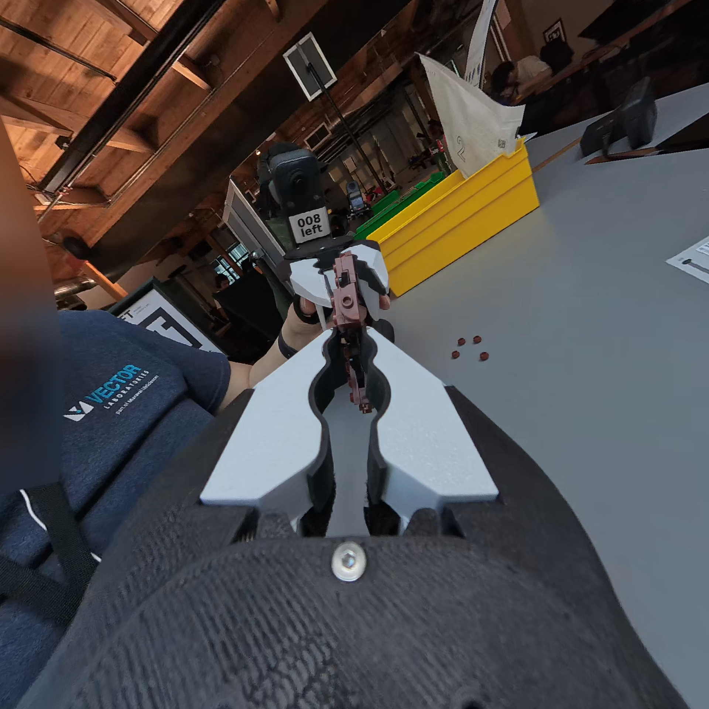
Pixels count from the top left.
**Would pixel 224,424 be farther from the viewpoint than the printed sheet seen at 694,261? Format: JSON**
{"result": false}

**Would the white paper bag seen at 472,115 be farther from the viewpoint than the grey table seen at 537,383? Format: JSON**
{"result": true}

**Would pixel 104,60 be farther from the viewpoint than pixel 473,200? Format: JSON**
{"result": true}

